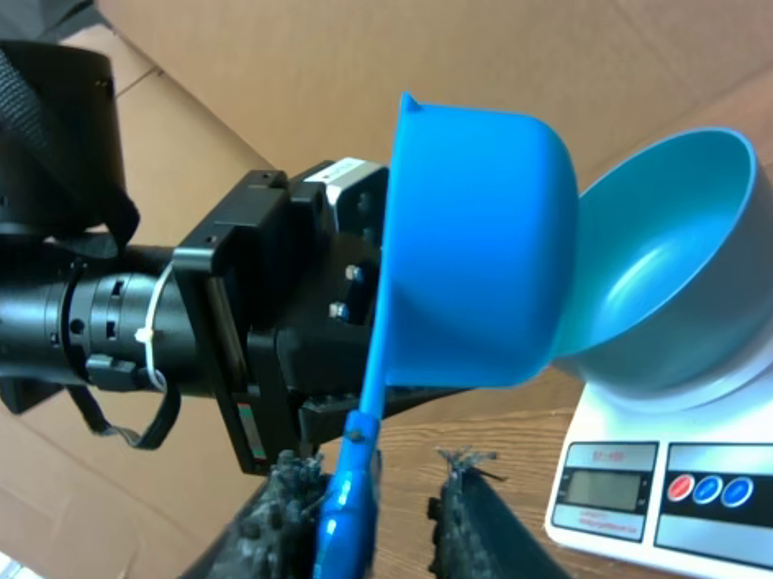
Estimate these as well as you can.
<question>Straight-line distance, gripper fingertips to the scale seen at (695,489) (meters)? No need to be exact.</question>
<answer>Roughly 0.24 meters.</answer>
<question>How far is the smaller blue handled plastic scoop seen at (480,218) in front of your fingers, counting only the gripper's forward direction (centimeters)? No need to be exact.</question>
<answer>Something like 5 centimeters.</answer>
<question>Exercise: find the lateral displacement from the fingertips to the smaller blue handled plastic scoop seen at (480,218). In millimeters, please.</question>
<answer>It comes to 21 millimeters right.</answer>
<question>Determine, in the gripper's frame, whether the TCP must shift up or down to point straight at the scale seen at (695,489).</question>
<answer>Move the gripper down.</answer>
